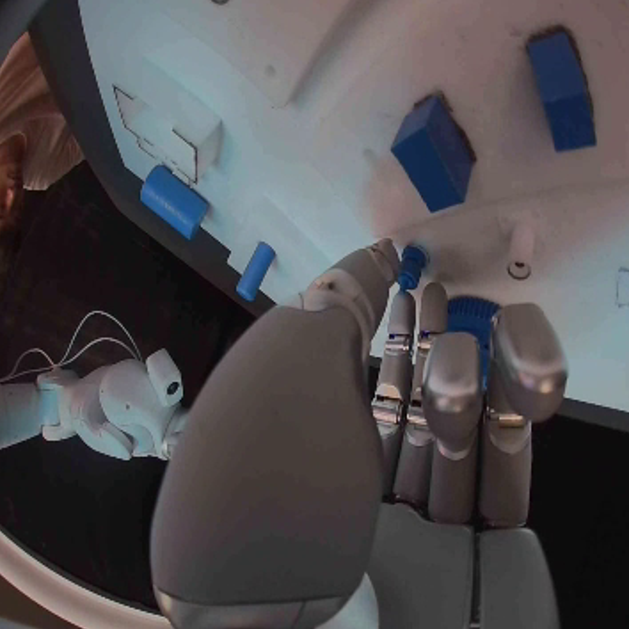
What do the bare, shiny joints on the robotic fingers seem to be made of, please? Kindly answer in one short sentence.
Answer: They seem to be made of metal.
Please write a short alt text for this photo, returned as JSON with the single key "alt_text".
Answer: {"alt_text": "A grey robotic hand reaches over a pale surface scattered with blue objects, with a white robot arm off to the left."}
Is pixel <279, 196> less than 30 cm from the camera?
Answer: yes
What's the depth of the small blue peg at pixel <413, 263> in this frame? Give it in cm.
Answer: 11.3
Estimate the camera's range to pixel <437, 263>. Give it in cm.
Answer: 11.6
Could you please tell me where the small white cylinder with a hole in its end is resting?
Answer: It is resting on the pale work surface.
